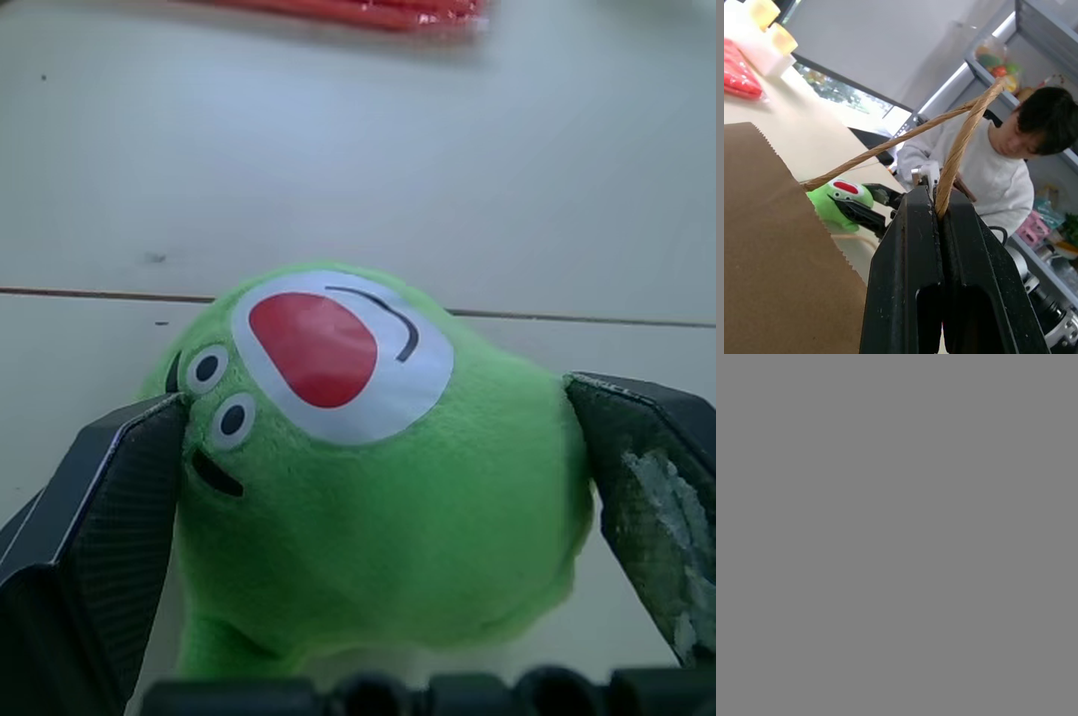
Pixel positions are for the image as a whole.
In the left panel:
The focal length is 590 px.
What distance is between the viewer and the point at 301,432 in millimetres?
89

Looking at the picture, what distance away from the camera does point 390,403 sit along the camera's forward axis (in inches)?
3.53

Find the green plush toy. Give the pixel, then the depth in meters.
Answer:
(371, 478), 0.085 meters

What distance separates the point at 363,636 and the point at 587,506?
0.041m

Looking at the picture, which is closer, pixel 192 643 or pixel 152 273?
pixel 192 643

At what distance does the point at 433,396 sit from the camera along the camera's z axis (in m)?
0.093

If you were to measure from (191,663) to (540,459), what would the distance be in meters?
0.064

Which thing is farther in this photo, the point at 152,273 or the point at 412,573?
the point at 152,273

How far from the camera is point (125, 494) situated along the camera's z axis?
0.073 m

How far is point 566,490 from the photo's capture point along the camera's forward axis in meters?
0.095

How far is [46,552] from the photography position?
5.7 cm

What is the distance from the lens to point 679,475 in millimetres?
73

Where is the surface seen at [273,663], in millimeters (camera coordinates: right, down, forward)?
(-13, 49, 92)

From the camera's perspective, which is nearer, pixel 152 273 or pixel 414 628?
pixel 414 628

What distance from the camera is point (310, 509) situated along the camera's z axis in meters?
0.085

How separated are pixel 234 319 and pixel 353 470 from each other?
0.037m

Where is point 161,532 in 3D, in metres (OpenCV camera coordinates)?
(-0.030, 0.027, 0.087)

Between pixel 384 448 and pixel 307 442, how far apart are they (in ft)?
0.037
